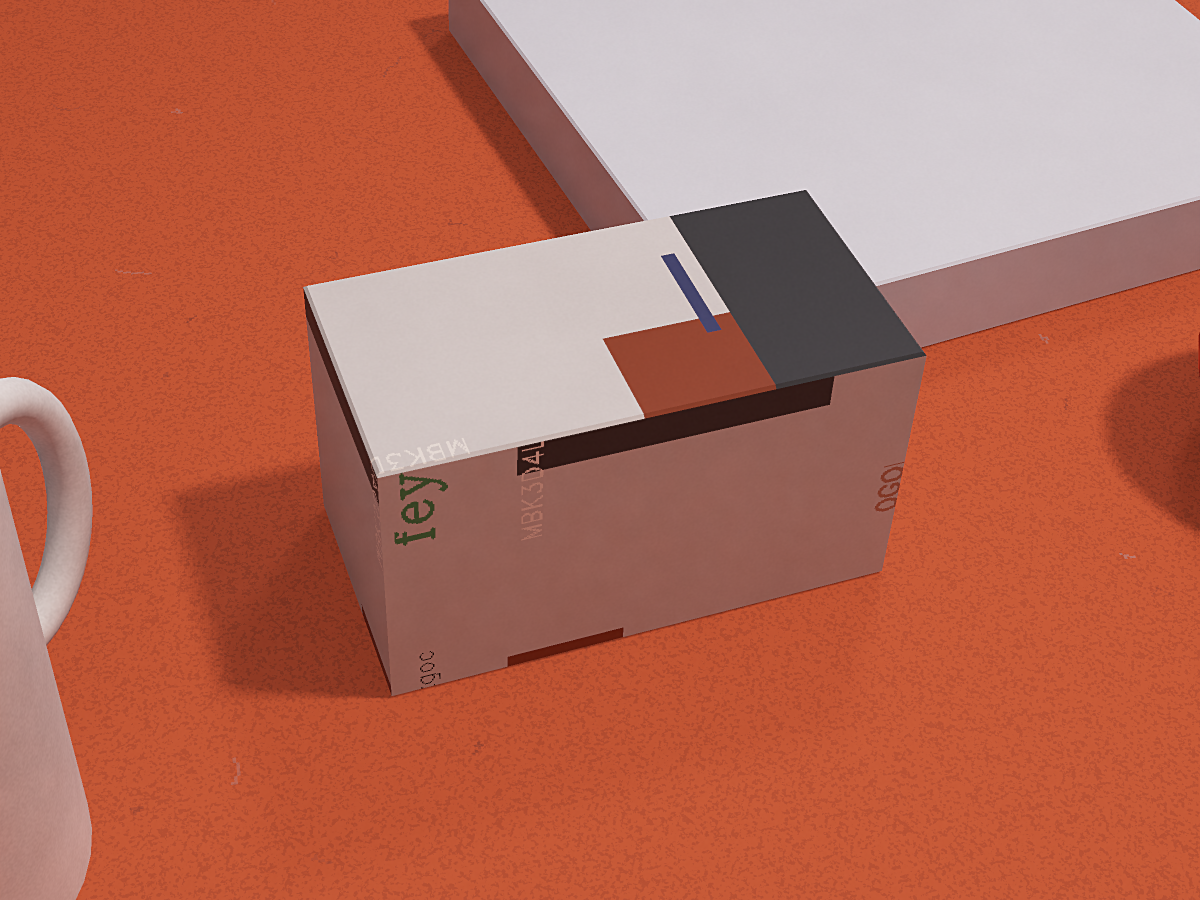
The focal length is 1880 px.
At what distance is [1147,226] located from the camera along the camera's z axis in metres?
0.56

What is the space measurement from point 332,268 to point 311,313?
13.2 cm

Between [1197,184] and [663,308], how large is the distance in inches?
8.33

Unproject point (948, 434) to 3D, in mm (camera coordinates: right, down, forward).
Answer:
(99, -4, 531)

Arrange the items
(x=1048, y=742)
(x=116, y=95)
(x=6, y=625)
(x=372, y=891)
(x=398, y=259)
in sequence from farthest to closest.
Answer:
(x=116, y=95) → (x=398, y=259) → (x=1048, y=742) → (x=372, y=891) → (x=6, y=625)

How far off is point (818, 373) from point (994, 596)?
9.4cm

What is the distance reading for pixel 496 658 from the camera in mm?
460

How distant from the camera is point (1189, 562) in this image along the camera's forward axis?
0.50 metres

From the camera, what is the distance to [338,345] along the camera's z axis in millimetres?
434

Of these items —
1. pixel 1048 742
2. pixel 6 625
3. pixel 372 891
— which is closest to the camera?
pixel 6 625

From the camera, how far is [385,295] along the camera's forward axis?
1.467ft

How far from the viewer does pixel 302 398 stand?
1.747 ft

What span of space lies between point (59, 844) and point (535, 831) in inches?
4.13

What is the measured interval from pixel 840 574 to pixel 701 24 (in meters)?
0.23

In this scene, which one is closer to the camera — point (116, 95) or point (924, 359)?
point (924, 359)

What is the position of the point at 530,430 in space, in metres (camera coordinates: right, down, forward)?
(-0.015, -0.004, 0.415)

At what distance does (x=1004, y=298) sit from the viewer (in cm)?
55.8

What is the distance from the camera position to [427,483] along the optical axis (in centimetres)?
41.1

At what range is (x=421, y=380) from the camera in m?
0.43

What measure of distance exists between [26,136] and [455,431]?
10.88 inches

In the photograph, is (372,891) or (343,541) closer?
(372,891)

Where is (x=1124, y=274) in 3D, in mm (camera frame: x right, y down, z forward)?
(160, -54, 575)
